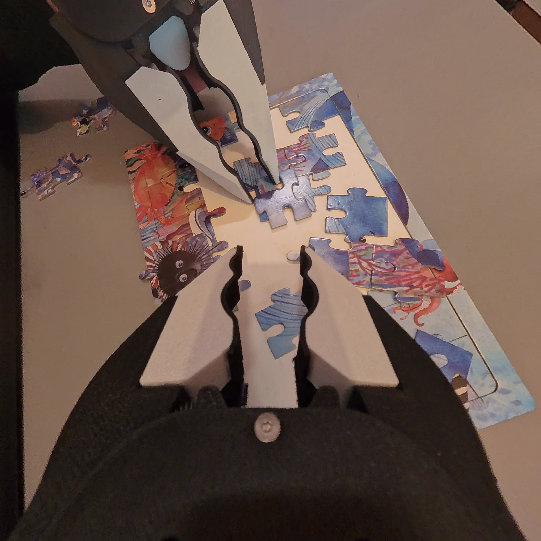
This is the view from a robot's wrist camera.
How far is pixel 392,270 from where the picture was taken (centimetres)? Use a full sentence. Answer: Judging by eye, pixel 392,270 is 16.6 cm from the camera.
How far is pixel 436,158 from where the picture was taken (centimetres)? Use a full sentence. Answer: From the lens, pixel 436,158 is about 18.5 cm away.
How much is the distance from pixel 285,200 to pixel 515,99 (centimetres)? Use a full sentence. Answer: Measured in 3D, the distance from pixel 285,200 to pixel 515,99 is 21.0 cm.
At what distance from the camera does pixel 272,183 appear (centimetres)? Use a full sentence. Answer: In this image, the depth of pixel 272,183 is roughly 18.9 cm.
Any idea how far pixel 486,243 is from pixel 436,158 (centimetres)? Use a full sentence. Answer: The Euclidean distance from pixel 486,243 to pixel 436,158 measures 7.8 cm.
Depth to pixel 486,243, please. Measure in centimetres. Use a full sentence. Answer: From the lens, pixel 486,243 is about 16.3 cm away.
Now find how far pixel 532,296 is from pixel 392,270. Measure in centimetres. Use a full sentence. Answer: The real-world distance between pixel 392,270 and pixel 532,296 is approximately 8.9 cm.
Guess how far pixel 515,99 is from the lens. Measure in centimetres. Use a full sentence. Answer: Pixel 515,99 is at a depth of 19.0 cm.
